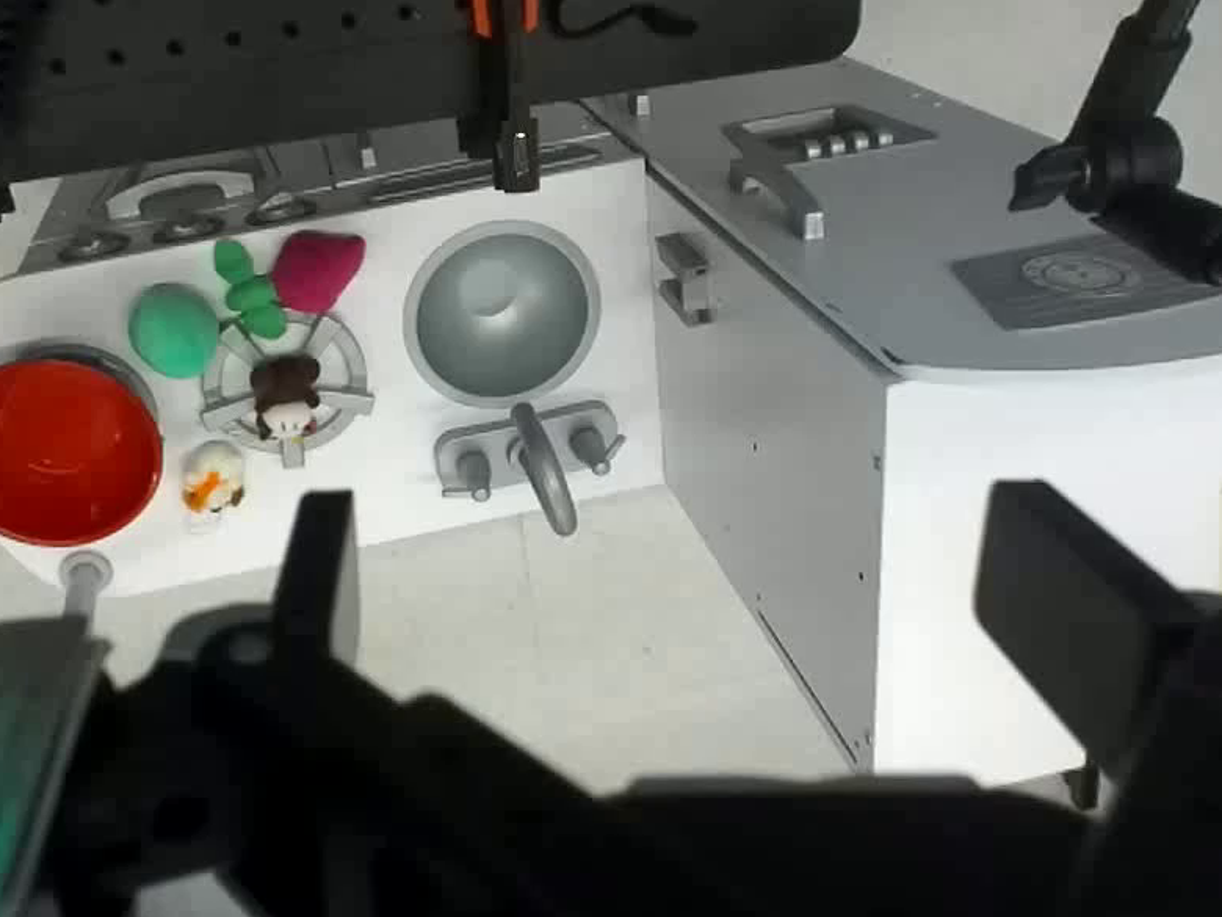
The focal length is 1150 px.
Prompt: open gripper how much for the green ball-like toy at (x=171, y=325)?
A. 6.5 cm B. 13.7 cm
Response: A

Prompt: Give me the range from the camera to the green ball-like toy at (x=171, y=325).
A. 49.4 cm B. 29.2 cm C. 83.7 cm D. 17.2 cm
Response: C

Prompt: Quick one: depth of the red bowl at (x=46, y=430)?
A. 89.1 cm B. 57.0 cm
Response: A

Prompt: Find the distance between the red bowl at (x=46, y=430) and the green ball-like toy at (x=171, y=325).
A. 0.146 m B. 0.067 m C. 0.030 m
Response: A

